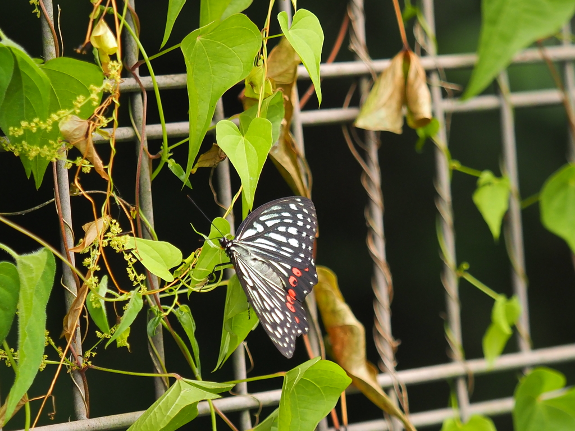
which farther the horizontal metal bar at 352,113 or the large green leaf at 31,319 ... The horizontal metal bar
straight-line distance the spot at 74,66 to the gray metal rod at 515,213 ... 26 cm
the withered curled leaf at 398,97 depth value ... 43 cm
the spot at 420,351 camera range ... 55 cm
